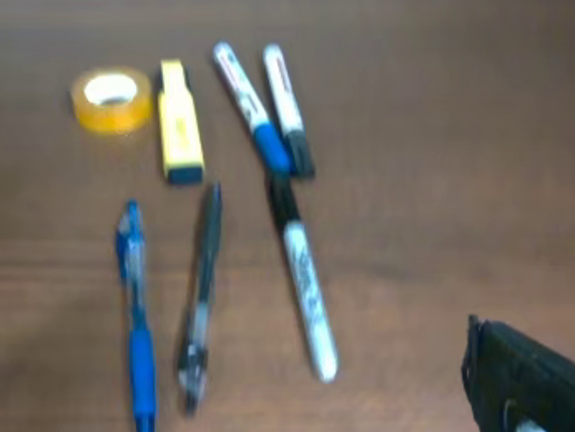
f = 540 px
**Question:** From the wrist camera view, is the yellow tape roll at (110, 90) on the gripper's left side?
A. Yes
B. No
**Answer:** A

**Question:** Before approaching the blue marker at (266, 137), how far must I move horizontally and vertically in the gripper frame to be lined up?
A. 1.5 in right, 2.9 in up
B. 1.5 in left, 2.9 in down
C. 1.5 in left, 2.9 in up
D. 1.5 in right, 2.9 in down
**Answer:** D

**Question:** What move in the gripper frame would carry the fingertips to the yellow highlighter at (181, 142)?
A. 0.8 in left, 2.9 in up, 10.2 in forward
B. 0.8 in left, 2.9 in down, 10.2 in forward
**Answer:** B

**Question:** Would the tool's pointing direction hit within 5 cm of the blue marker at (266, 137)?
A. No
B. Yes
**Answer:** A

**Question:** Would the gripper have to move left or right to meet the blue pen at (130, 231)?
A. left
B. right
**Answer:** A

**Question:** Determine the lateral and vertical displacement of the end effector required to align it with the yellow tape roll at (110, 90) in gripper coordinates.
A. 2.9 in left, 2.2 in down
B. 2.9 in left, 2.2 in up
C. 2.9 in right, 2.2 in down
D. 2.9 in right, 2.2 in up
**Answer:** A

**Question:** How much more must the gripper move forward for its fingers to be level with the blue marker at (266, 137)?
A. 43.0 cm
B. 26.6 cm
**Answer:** B

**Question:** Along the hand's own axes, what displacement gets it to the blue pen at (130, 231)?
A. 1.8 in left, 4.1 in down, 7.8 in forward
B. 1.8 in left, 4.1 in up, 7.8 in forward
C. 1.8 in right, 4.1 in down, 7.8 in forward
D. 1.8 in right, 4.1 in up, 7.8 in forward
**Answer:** A

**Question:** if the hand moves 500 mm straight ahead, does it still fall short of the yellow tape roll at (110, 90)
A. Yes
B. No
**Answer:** B

